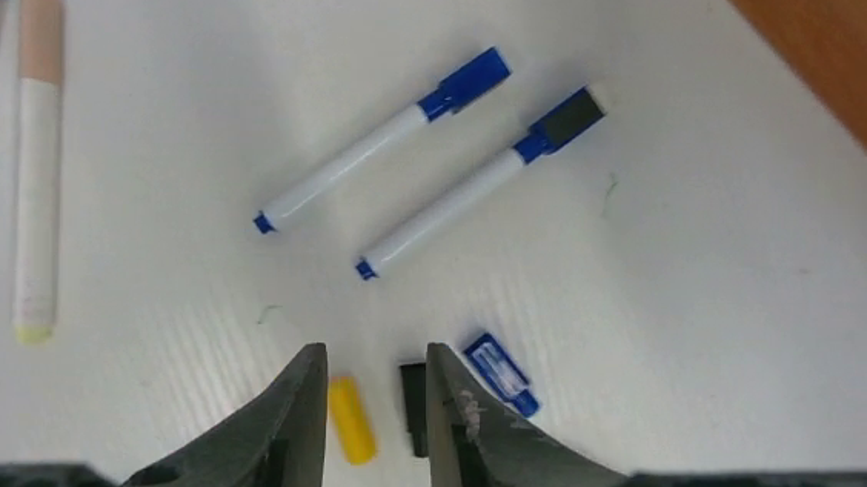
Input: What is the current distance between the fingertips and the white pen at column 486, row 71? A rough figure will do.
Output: 4 in in a straight line.
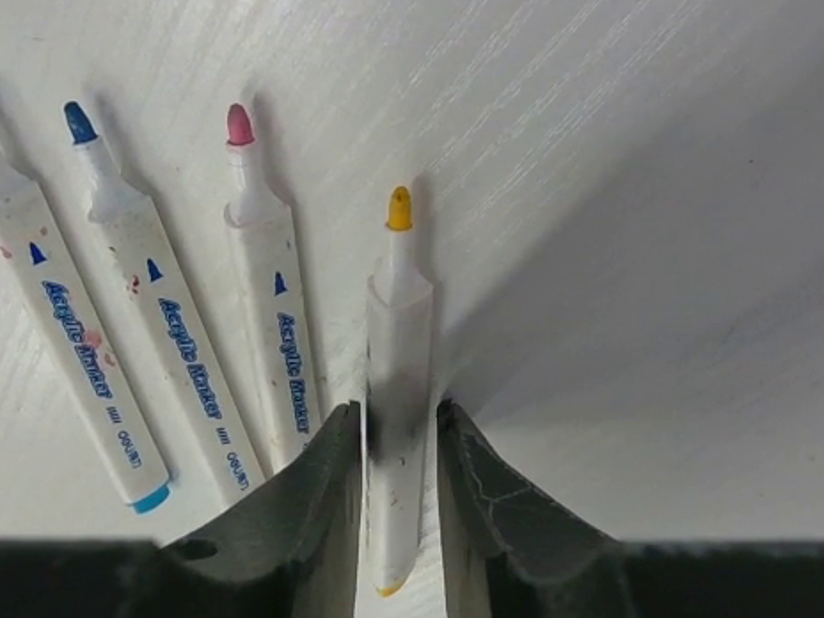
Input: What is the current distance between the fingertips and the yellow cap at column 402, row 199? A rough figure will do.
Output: 2 in in a straight line.
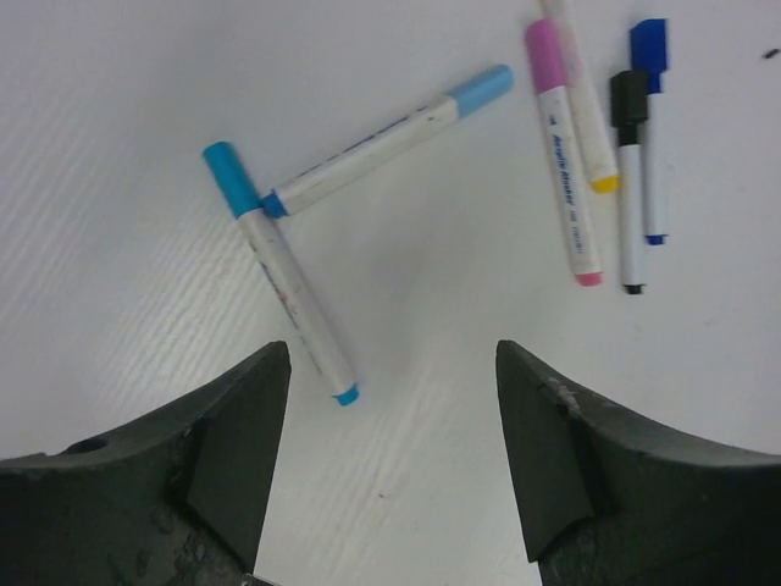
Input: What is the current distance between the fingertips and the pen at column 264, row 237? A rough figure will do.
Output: 3 in in a straight line.
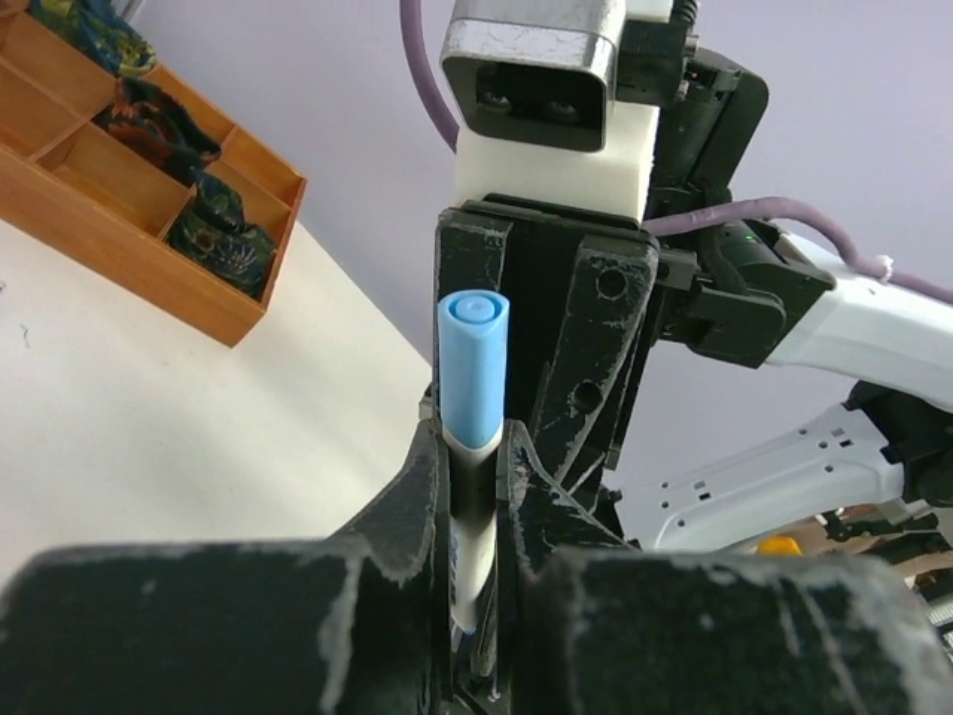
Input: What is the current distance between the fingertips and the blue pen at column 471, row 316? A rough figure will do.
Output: 2 in in a straight line.
